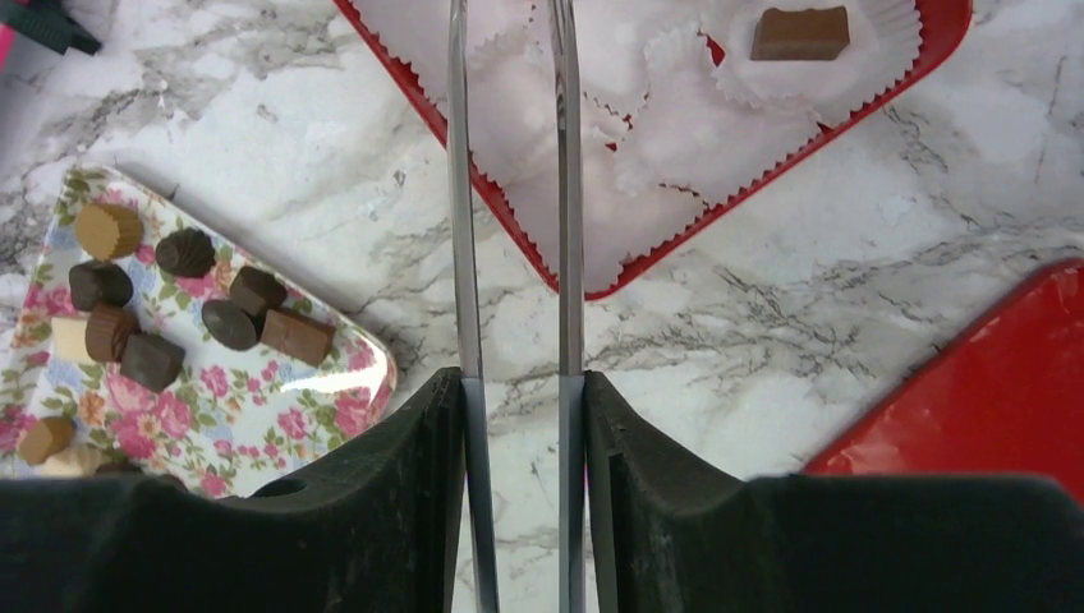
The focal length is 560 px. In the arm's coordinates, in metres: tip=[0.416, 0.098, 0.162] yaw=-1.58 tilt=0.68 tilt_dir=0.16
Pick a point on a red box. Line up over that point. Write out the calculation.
Red box: pixel (946, 32)
Going straight down, the gripper lands at: (575, 289)
Gap right in the image ≈ 0.140 m
Gap up in the image ≈ 0.105 m
Image right, in the arm's axes = (cos(yaw), sin(yaw)) = (cos(-1.58), sin(-1.58)) = (-0.009, -1.000)
Image up, in the arm's axes = (-sin(yaw), cos(yaw)) = (1.000, -0.009)
Move = gap right × image right + gap up × image up = 0.140 × (-0.009, -1.000) + 0.105 × (1.000, -0.009) = (0.104, -0.141) m
Goal = tip + move = (0.416, 0.098) + (0.104, -0.141) = (0.520, -0.043) m
Length of the move = √(0.104² + (-0.141)²) = 0.175 m
Lined up to begin with (within 0.02 m)? 0.175 ≥ 0.02, so no
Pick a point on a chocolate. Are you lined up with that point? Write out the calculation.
Chocolate: pixel (799, 35)
Going straight down, the gripper lands at: (575, 289)
Gap right in the image ≈ 0.095 m
Gap up in the image ≈ 0.113 m
Image right, in the arm's axes = (cos(yaw), sin(yaw)) = (cos(-1.58), sin(-1.58)) = (-0.009, -1.000)
Image up, in the arm's axes = (-sin(yaw), cos(yaw)) = (1.000, -0.009)
Move = gap right × image right + gap up × image up = 0.095 × (-0.009, -1.000) + 0.113 × (1.000, -0.009) = (0.112, -0.096) m
Goal = tip + move = (0.416, 0.098) + (0.112, -0.096) = (0.528, 0.002) m
Length of the move = √(0.112² + (-0.096)²) = 0.148 m
Lined up (within 0.02 m)? 0.148 ≥ 0.02, so no
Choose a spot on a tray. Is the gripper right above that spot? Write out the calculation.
Tray: pixel (228, 431)
Going straight down, the gripper lands at: (575, 289)
Gap right in the image ≈ -0.214 m
Gap up in the image ≈ -0.091 m
Image right, in the arm's axes = (cos(yaw), sin(yaw)) = (cos(-1.58), sin(-1.58)) = (-0.009, -1.000)
Image up, in the arm's axes = (-sin(yaw), cos(yaw)) = (1.000, -0.009)
Move = gap right × image right + gap up × image up = -0.214 × (-0.009, -1.000) + (-0.091) × (1.000, -0.009) = (-0.089, 0.215) m
Goal = tip + move = (0.416, 0.098) + (-0.089, 0.215) = (0.327, 0.313) m
Length of the move = √((-0.089)² + 0.215²) = 0.233 m
Lined up (within 0.02 m)? 0.233 ≥ 0.02, so no
